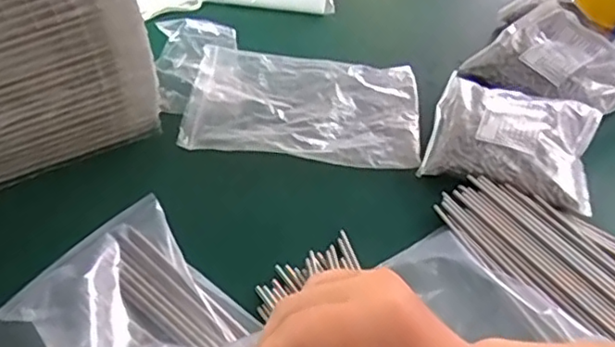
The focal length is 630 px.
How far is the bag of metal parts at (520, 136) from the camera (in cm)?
77.8
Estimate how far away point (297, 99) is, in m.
0.805
